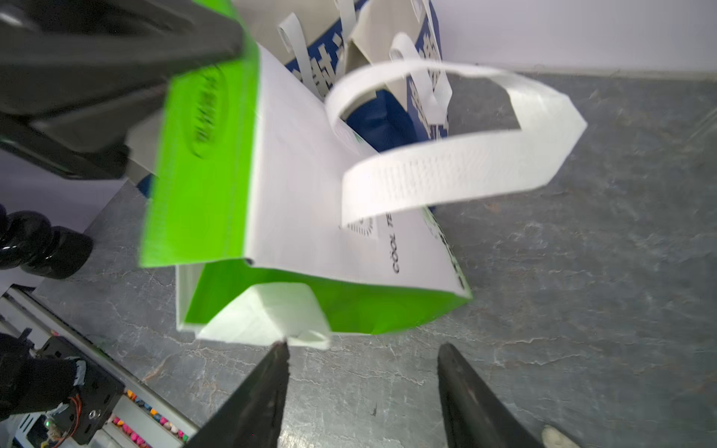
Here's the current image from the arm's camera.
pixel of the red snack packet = no red snack packet in view
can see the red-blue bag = NO
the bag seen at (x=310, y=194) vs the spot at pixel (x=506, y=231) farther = spot at pixel (x=506, y=231)
